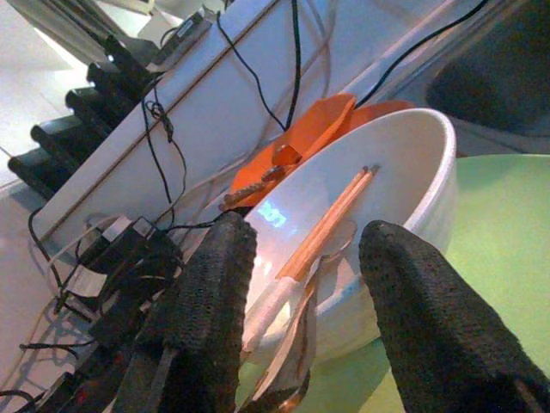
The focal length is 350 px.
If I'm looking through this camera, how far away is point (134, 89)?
About 59.5 cm

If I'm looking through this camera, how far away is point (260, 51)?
About 50.4 cm

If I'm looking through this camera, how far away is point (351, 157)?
About 22.3 cm

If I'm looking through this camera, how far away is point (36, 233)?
About 63.5 cm

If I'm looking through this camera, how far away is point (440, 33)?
About 48.8 cm

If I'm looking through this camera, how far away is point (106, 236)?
About 56.9 cm

